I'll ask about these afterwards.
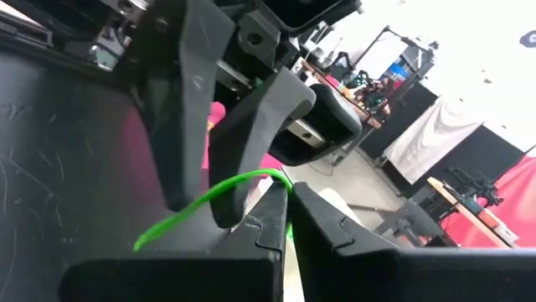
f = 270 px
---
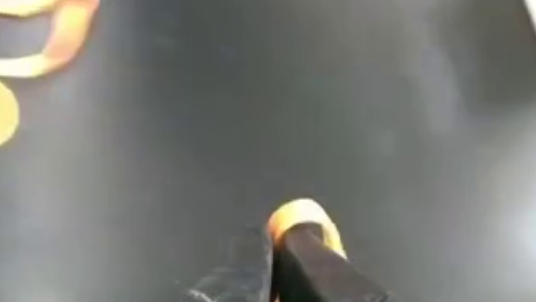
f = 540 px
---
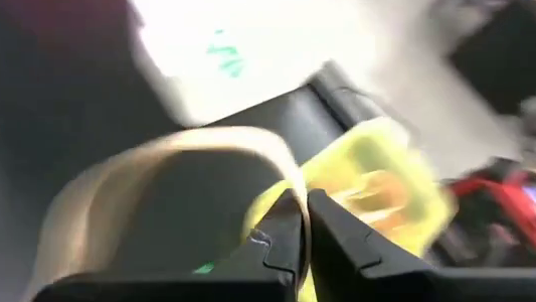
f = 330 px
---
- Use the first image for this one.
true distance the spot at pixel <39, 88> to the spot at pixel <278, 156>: 34.7 centimeters
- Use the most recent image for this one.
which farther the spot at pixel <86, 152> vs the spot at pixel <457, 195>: the spot at pixel <457, 195>
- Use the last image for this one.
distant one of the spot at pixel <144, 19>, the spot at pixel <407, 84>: the spot at pixel <407, 84>
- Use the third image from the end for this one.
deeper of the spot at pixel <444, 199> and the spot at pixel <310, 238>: the spot at pixel <444, 199>
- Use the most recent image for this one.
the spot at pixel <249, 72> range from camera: 40.2 centimeters
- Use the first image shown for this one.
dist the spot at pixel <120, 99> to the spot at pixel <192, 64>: 39.8 centimeters
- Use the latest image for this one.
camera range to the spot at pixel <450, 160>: 183.5 centimeters
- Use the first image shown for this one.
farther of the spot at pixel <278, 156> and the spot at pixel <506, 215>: the spot at pixel <506, 215>
